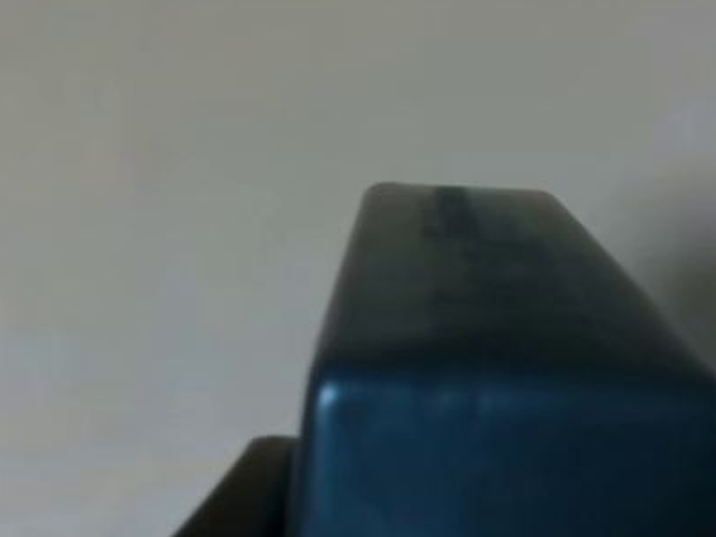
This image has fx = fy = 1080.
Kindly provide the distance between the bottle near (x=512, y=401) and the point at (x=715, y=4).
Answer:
296 mm.
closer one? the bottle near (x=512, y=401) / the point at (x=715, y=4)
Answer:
The bottle near (x=512, y=401).
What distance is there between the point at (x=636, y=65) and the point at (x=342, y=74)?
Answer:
94 mm.
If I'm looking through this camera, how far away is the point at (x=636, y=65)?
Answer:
342 mm.
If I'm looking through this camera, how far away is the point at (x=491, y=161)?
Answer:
345 mm.
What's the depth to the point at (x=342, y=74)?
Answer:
346 mm.
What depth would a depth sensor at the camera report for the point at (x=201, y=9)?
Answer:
347 mm.
